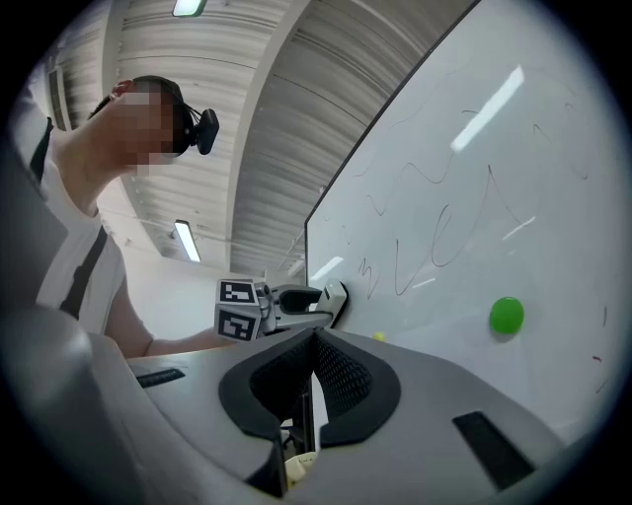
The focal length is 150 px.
Straight-line distance, the spot at pixel (394, 155) to the spot at pixel (309, 152)? Report lengths in metres.
Answer: About 1.55 m
Which has the larger depth value, the spot at pixel (257, 132) or the spot at pixel (342, 148)?
Answer: The spot at pixel (342, 148)
Need the camera-distance difference: the spot at pixel (310, 131) minus the spot at pixel (394, 155). Report lengths in metres.
Answer: About 1.05 m
